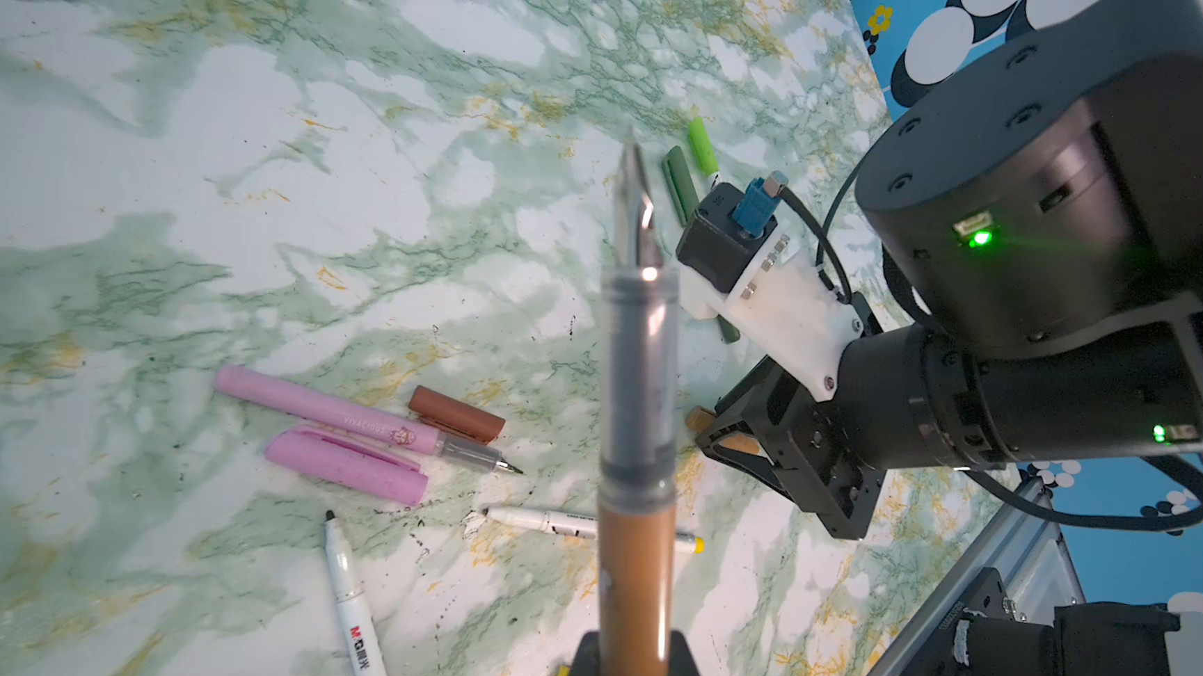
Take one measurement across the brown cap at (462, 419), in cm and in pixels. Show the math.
Physical span ≈ 4.1 cm
Edge pixels: (410, 399), (498, 434)
Span in the image = √((498 − 410)² + (434 − 399)²) = 95 px
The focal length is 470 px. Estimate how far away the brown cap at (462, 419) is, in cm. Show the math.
Depth = focal length × physical span ÷ span in the image = 470 × 4.1 ÷ 95 = 20.3 cm
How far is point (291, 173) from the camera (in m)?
0.206
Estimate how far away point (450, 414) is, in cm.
21.1
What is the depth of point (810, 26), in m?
0.522
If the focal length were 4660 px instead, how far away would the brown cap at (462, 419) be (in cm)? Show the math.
Depth = focal length × physical span ÷ span in the image = 4660 × 4.1 ÷ 95 = 201.1 cm
